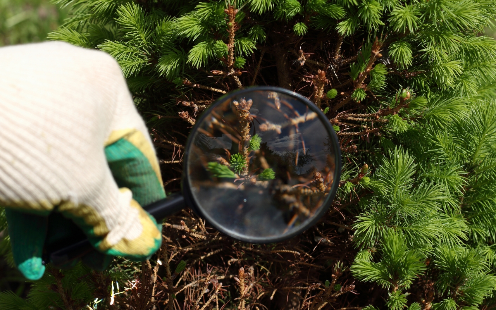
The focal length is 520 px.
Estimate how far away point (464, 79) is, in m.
0.373
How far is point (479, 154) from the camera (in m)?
0.370
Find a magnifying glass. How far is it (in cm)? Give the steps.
Pixel: (251, 168)
Opposite edges: (45, 259), (333, 132)
Size in pixels = √((333 - 45)² + (259 - 132)²) = 315 px
Real size ≈ 18.0 cm
Distance = focal length × real size / size in pixels = 520 × 18.0 / 315 = 29.7 cm
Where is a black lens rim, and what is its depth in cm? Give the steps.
Pixel: (263, 239)
Opposite edges: (184, 196), (337, 140)
Size in pixels = √((337 - 184)² + (196 - 140)²) = 163 px
Real size ≈ 9.2 cm
Distance = focal length × real size / size in pixels = 520 × 9.2 / 163 = 29.3 cm
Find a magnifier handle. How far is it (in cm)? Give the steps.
Pixel: (86, 244)
Opposite edges: (45, 260), (184, 198)
Size in pixels = √((184 - 45)² + (260 - 198)²) = 152 px
Real size ≈ 7.9 cm
Distance = focal length × real size / size in pixels = 520 × 7.9 / 152 = 27.0 cm
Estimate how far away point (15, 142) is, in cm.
22.6
